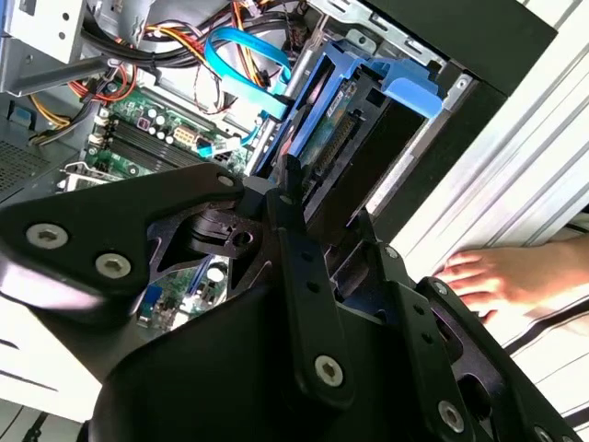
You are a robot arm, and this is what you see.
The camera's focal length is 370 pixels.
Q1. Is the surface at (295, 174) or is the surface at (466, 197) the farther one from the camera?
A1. surface at (466, 197)

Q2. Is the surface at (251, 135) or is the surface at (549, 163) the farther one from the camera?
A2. surface at (549, 163)

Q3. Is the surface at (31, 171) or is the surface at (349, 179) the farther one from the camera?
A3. surface at (31, 171)

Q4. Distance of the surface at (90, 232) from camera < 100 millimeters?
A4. Yes.

